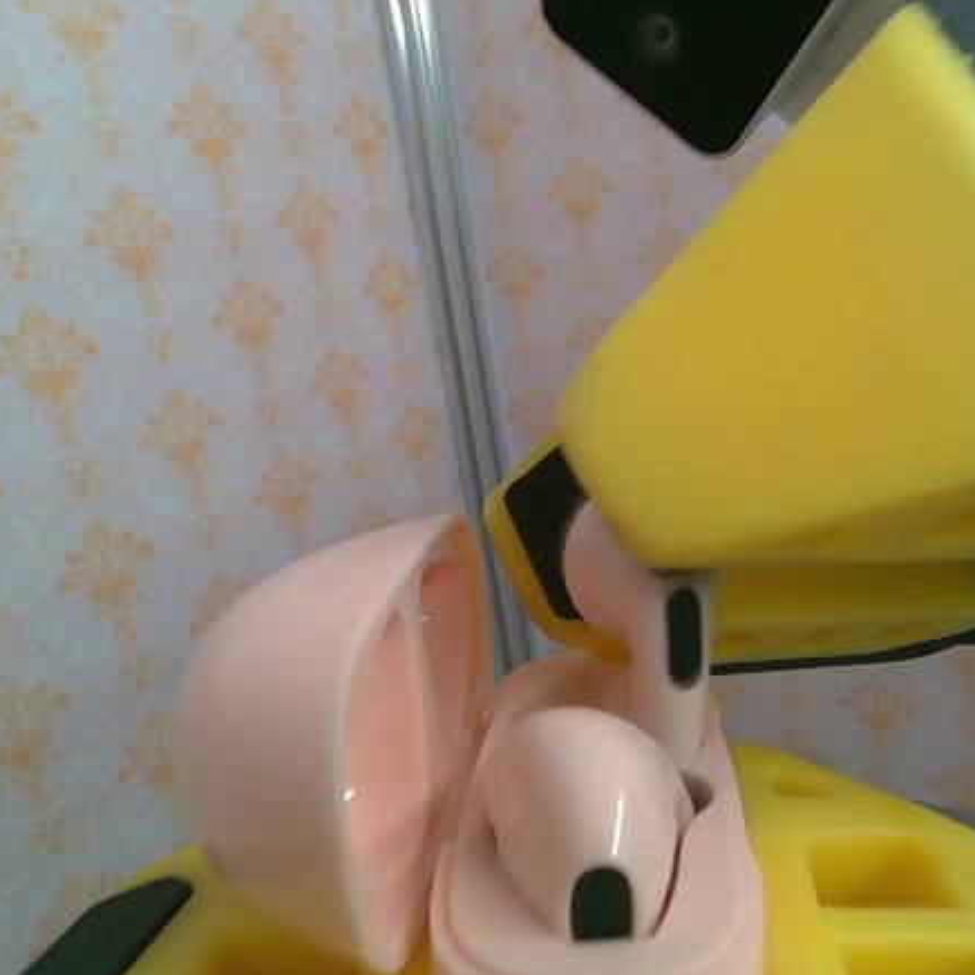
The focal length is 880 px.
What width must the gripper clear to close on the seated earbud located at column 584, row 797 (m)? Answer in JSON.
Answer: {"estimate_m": 0.014}
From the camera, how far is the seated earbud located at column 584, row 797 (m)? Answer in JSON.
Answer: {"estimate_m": 0.057}
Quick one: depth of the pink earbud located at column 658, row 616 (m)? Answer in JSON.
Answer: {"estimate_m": 0.064}
